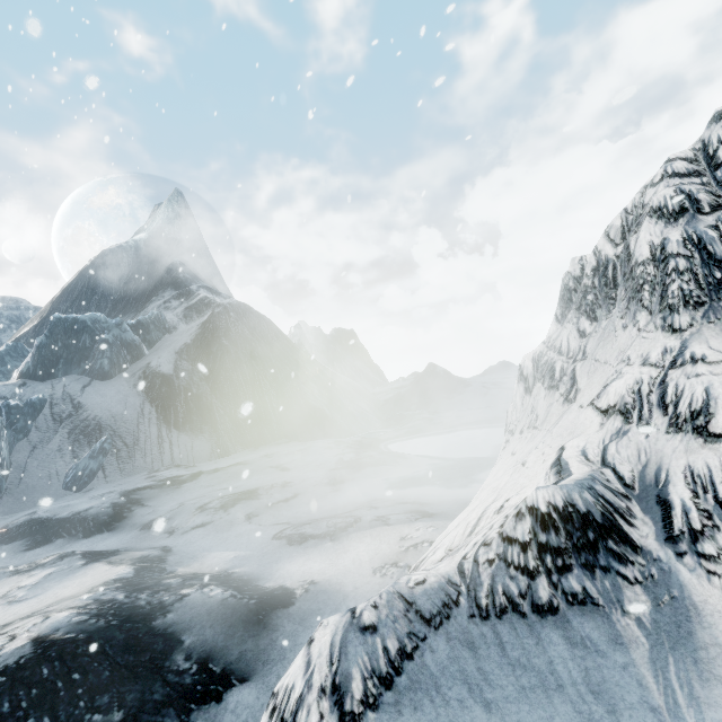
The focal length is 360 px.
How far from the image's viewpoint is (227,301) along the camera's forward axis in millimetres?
26266

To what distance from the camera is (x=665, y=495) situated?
211cm

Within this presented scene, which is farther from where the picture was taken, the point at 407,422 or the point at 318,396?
the point at 318,396

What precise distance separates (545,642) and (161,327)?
29.8 m

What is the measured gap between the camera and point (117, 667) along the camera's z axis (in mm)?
2908

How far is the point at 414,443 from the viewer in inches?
634

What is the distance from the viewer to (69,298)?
36188 mm

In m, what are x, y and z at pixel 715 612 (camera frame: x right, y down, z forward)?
(1.63, 1.15, 1.65)

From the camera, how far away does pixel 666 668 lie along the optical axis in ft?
5.07

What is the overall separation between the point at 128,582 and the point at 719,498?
19.3ft

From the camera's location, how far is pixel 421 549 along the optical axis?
4.55 metres

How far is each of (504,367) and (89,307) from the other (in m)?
55.7

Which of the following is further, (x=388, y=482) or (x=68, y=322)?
(x=68, y=322)

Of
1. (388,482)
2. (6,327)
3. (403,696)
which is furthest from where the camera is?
(6,327)

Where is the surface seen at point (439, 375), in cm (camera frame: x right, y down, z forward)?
(673, 121, 3098)

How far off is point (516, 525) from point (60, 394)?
2359 cm

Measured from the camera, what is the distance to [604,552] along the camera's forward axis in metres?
1.95

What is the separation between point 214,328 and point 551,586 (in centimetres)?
2491

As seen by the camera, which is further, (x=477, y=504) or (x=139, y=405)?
(x=139, y=405)

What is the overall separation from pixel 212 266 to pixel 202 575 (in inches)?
1960

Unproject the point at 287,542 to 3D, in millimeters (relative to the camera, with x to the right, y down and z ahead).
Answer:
(-1198, 2935, 5852)

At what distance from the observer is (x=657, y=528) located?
1.99 meters

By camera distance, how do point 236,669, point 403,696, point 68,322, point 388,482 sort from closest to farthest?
point 403,696 → point 236,669 → point 388,482 → point 68,322
